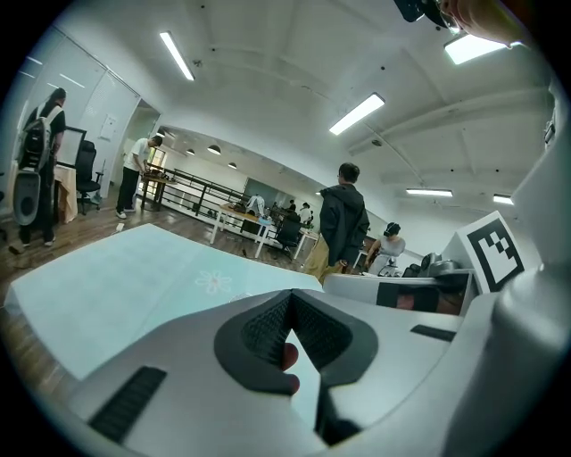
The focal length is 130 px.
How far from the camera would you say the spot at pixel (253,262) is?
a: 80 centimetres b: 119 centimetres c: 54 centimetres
a
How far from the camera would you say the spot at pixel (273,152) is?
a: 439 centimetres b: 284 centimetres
b
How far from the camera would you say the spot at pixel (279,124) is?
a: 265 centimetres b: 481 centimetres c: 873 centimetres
a
